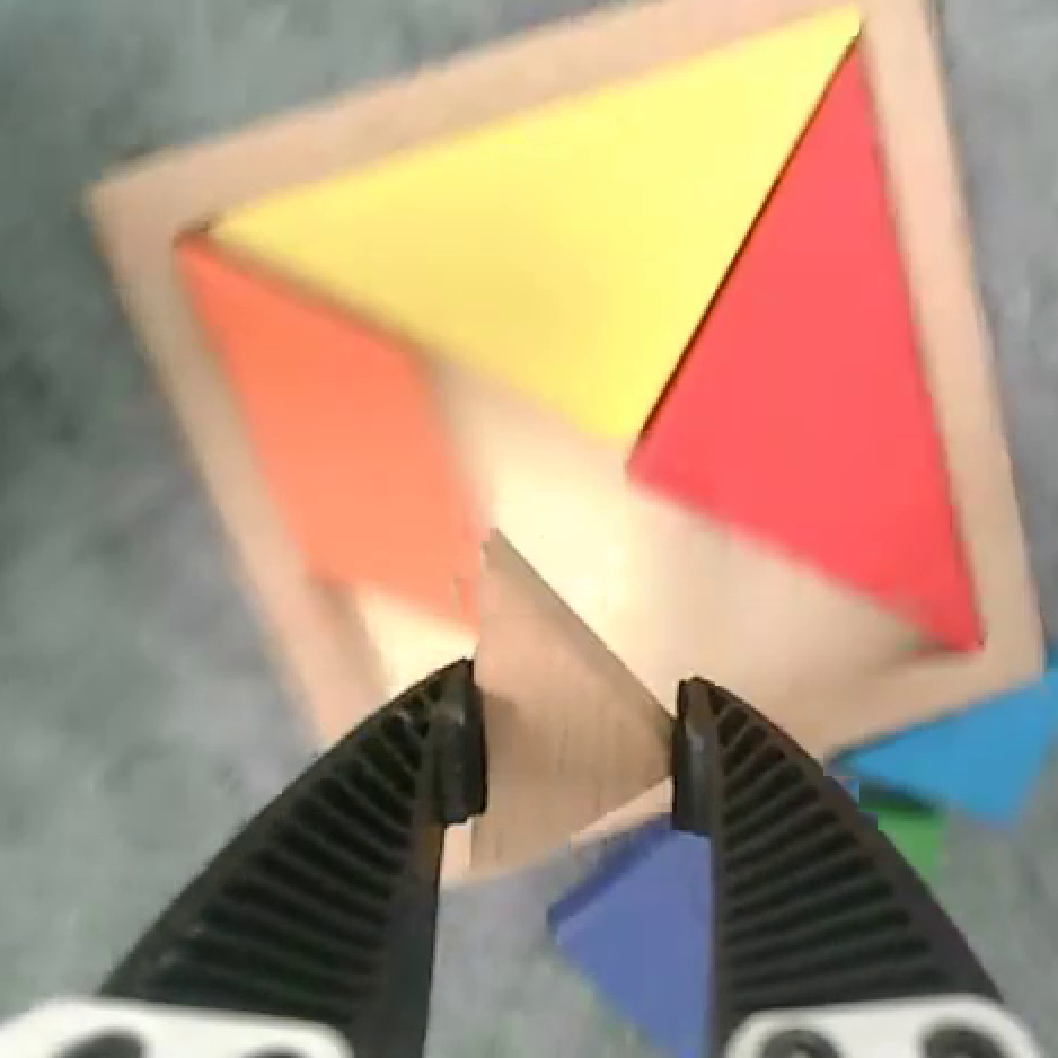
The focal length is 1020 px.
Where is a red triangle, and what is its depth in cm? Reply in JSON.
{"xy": [795, 429], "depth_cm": 16.2}
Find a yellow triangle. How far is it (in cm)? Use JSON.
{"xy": [553, 247], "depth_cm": 15.1}
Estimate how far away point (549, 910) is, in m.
0.190
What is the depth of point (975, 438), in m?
0.165
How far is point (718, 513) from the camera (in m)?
0.165
